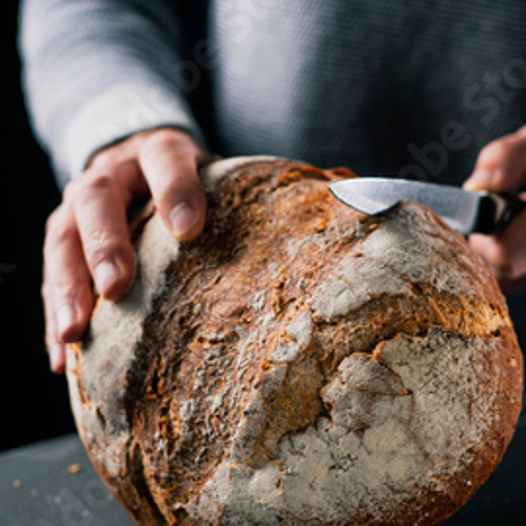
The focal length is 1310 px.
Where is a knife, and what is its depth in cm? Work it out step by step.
Pixel: (433, 199)
Endpoints: (330, 186), (517, 213)
Size in the image = √((517 − 330)² + (213 − 186)²) = 189 px
Actual size ≈ 12.0 cm
Depth = focal length × actual size ÷ size in the image = 1310 × 12.0 ÷ 189 = 83.2 cm
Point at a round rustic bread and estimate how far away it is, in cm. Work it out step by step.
Pixel: (295, 380)
Endpoints: (80, 431), (513, 330)
Size in the image = √((513 − 80)² + (431 − 330)²) = 445 px
Actual size ≈ 25.5 cm
Depth = focal length × actual size ÷ size in the image = 1310 × 25.5 ÷ 445 = 75.1 cm
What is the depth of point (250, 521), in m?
0.742
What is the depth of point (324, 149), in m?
1.094
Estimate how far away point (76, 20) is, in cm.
106.7
